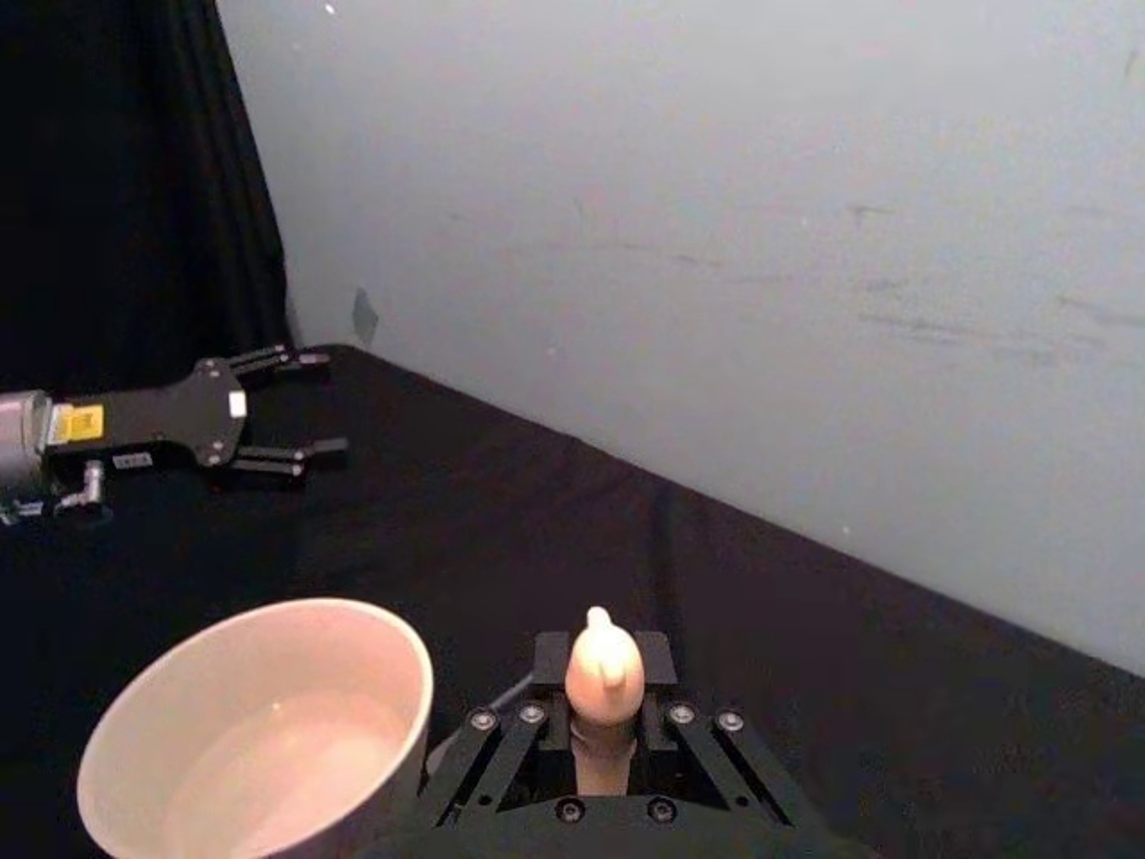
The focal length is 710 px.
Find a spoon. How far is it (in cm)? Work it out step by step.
Location: (602, 670)
Edge pixels: (569, 701), (641, 701)
Apparent size = 641 − 569 = 72 px
True size ≈ 1.4 cm
Distance from the camera = focal length × true size / apparent size = 710 × 1.4 / 72 = 13.8 cm
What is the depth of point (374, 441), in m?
0.66
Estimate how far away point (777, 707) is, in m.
0.35
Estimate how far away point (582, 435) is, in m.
0.63
